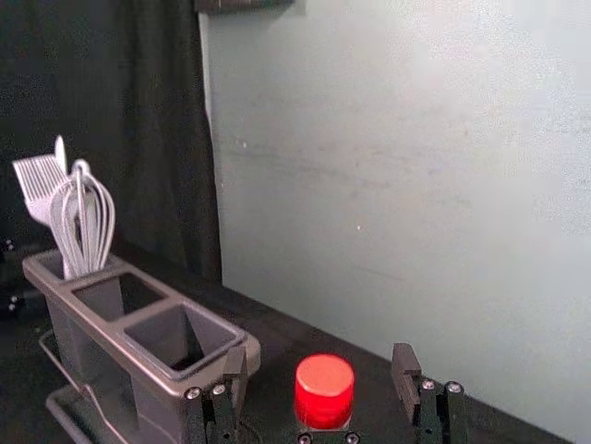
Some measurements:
* **red cap position in the image:** column 323, row 389
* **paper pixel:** not in frame
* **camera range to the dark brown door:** no dark brown door in view
